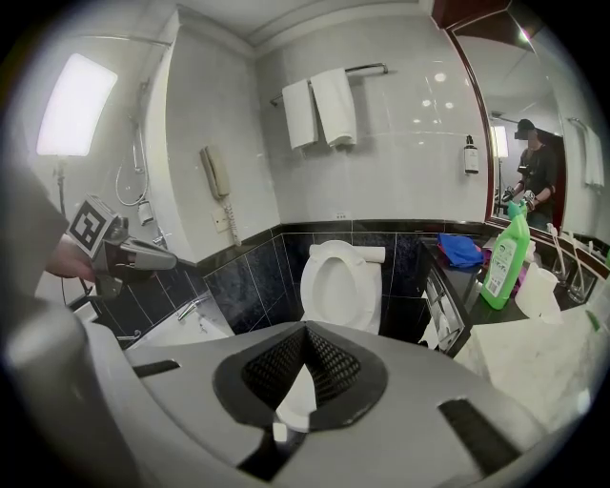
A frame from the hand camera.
how far the spot at pixel 321,283 from the spot at pixel 185,217
Use centimetres. Number only.
62.1
I'm checking: the spot at pixel 383,292 further than 51 cm from the camera?
Yes.
How far into the scene is the spot at pixel 386,181, counting from the camera? Use centimetres. Number only.
57.8
